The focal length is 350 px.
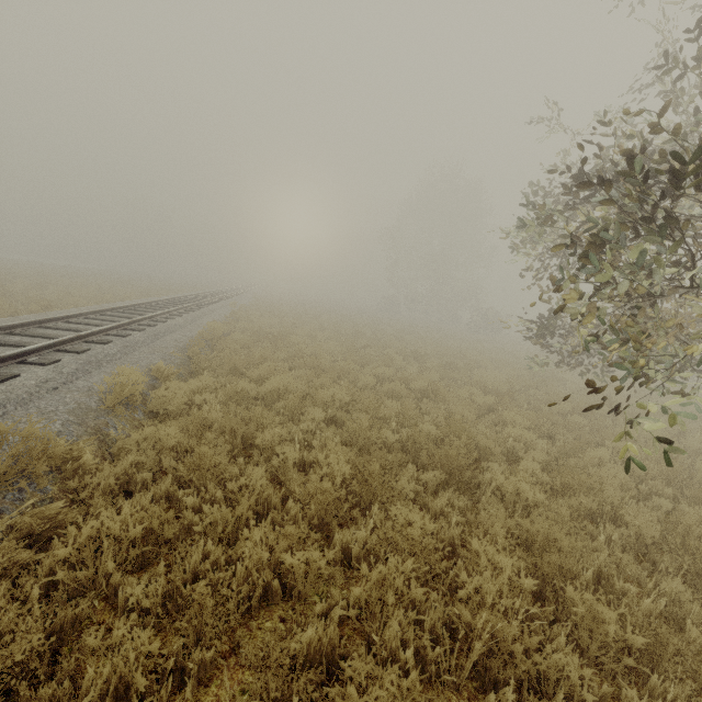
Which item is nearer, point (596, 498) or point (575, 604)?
point (575, 604)

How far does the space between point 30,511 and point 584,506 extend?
21.6ft

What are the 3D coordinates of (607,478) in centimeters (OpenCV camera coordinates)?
(429, 214, 588)

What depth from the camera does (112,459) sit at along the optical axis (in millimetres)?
4824

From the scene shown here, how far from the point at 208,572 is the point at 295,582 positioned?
0.80m

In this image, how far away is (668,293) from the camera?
399 cm

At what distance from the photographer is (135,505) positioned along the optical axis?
146 inches

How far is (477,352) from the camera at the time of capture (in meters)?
19.5

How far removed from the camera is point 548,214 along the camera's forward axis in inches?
252

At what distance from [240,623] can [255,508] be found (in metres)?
1.10

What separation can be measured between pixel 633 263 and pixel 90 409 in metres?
7.63

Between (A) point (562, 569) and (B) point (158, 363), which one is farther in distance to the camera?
(B) point (158, 363)

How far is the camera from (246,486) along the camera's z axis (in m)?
4.61

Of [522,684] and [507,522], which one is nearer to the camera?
[522,684]

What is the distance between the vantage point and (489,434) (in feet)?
23.5

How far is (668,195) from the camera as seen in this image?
457 centimetres

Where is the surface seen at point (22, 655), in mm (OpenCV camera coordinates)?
(-2089, 1936, 2232)

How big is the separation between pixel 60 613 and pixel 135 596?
472 millimetres

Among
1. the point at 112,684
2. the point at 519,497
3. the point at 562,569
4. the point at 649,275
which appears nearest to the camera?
the point at 112,684

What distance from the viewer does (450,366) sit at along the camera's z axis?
48.1 feet

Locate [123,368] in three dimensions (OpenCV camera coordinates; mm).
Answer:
(-3883, 290, 5988)

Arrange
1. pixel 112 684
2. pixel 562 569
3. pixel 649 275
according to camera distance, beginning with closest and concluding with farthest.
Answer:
pixel 112 684
pixel 562 569
pixel 649 275

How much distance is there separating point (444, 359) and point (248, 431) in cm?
1187
